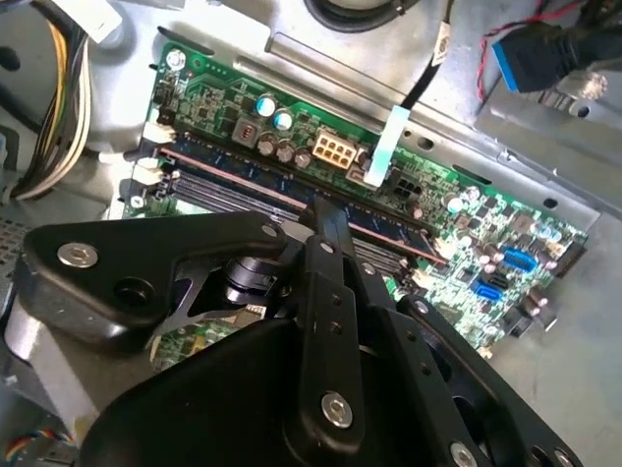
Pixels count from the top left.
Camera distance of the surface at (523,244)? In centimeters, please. That's 21.9 centimeters.
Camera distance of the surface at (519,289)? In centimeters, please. That's 23.6 centimeters.
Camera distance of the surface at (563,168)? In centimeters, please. That's 13.3 centimeters.
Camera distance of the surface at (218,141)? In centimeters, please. That's 18.2 centimeters.
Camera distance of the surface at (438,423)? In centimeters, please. That's 6.8 centimeters.
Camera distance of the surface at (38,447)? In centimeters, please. That's 21.4 centimeters.
